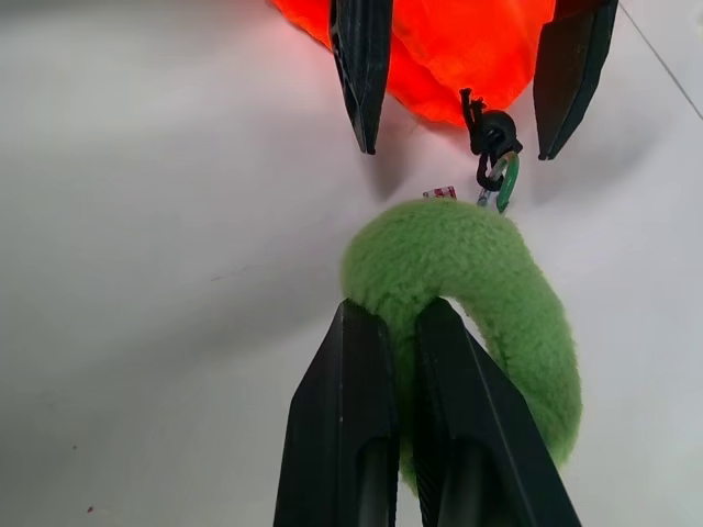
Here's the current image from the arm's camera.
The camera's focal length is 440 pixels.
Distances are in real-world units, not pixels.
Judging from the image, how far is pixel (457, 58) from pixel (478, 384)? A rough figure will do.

16cm

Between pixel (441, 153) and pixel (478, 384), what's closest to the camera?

Pixel (478, 384)

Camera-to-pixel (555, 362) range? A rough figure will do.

8cm

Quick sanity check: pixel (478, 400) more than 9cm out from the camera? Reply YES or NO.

NO

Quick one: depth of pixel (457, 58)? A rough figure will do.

18cm

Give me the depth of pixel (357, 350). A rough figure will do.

7cm

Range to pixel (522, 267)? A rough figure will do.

9cm

